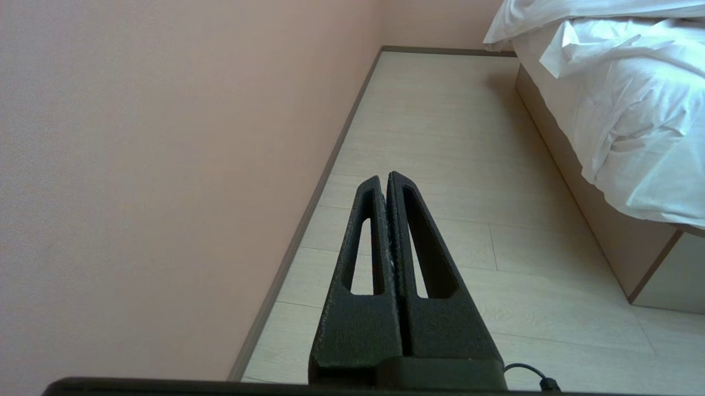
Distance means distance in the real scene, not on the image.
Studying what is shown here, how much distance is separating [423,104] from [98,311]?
1700mm

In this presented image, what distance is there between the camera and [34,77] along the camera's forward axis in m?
0.28

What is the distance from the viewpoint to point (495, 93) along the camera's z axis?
1.93 metres

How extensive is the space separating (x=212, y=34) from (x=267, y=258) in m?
0.49

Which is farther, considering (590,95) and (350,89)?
(350,89)

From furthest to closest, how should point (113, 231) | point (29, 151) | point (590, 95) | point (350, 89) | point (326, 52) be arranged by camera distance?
point (350, 89)
point (326, 52)
point (590, 95)
point (113, 231)
point (29, 151)

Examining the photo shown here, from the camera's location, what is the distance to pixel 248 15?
0.61 m

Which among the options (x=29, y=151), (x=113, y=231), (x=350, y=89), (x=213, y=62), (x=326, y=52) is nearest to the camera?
(x=29, y=151)

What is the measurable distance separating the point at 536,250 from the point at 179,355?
0.92m

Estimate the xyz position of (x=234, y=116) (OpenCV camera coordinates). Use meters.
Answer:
(-0.202, -0.152, 0.608)

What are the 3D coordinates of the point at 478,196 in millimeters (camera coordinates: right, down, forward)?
(422, -33, 1213)

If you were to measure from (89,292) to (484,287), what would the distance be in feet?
2.70

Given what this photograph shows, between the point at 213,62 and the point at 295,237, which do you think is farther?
the point at 295,237

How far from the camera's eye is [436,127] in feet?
5.31

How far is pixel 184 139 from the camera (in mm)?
481

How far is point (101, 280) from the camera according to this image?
37.1 cm

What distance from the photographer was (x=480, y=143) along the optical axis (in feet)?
4.91

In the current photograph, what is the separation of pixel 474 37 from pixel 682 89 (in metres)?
2.18

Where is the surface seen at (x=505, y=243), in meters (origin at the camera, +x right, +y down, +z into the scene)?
(0.439, 0.109, 1.035)

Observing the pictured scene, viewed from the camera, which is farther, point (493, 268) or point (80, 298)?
point (493, 268)

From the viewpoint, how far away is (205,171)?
54.0 cm

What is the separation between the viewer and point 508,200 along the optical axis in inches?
47.06

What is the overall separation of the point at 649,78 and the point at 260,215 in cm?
76.7
